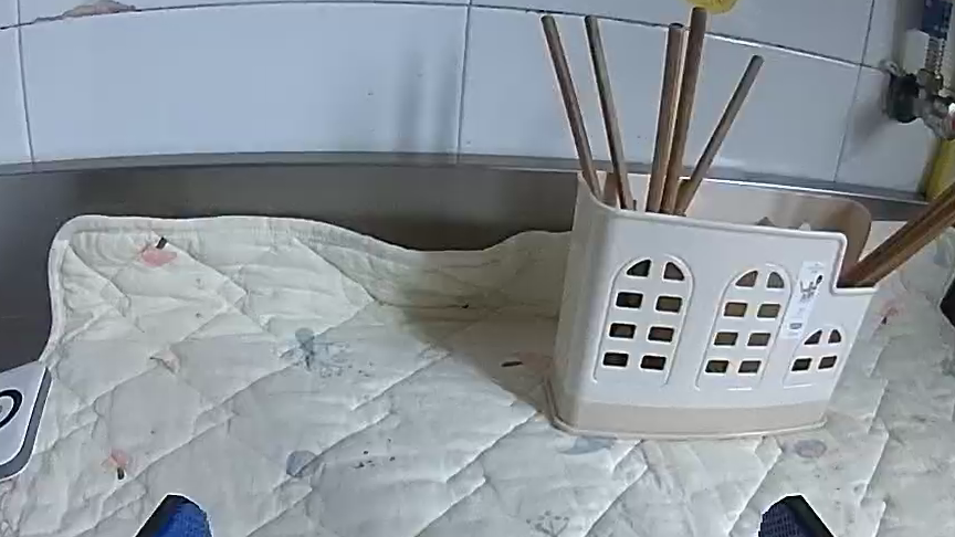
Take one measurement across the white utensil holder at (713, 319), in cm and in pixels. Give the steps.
Real size ≈ 15.4 cm
Edge pixels: (712, 186), (712, 435)
Apparent size = 435 - 186 = 249 px
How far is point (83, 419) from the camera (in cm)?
36.1
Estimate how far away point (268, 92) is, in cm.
44.2
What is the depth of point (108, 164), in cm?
43.6
